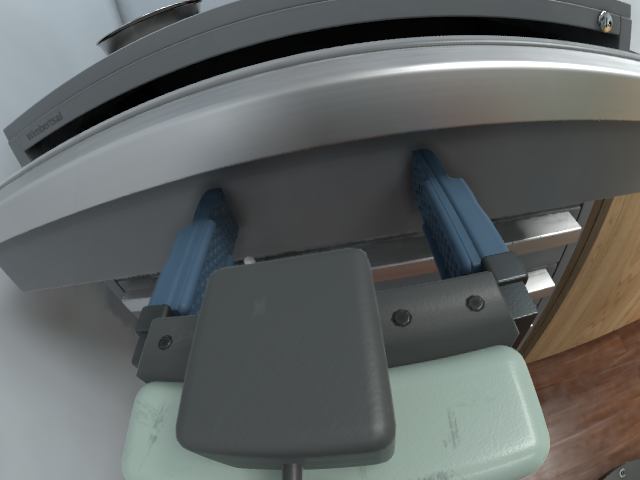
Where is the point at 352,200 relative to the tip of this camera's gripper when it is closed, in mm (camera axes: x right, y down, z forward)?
(17, 4, 5)

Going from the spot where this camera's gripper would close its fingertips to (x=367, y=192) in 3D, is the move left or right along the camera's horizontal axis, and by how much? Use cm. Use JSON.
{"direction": "right", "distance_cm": 2.5}

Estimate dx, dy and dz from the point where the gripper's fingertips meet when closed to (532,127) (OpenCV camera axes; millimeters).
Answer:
(110, -33, -26)

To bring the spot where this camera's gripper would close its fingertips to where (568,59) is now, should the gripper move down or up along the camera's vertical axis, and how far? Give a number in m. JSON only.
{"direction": "up", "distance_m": 0.048}

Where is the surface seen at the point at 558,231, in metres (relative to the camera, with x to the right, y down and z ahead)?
(0.274, -0.010, 0.291)

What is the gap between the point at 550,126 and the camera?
129 mm

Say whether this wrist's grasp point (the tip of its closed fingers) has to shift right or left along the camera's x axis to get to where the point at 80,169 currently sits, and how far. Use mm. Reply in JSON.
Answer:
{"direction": "left", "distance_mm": 99}

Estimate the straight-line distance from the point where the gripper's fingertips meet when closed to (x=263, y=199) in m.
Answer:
0.029

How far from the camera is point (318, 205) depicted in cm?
16.3

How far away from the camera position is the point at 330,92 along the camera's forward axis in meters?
0.091

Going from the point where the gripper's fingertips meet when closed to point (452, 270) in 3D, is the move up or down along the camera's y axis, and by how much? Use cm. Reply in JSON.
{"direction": "down", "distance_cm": 3.6}

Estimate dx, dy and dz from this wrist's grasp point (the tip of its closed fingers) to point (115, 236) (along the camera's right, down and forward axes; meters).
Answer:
(-0.130, 0.023, 0.016)

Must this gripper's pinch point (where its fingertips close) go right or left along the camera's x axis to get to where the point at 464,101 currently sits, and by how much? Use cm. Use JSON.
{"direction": "right", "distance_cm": 4.9}

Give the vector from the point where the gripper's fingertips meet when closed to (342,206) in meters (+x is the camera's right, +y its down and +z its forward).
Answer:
(0.012, 0.007, 0.007)

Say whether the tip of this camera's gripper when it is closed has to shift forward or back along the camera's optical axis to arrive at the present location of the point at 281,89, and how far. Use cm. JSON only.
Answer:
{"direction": "back", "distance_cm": 6.6}

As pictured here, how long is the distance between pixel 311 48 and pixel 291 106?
0.458 metres

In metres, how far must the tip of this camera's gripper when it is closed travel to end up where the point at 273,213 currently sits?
0.028

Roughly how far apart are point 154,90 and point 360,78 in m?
0.559

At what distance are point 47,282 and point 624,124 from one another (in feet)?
1.479

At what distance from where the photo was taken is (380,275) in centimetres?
32.2
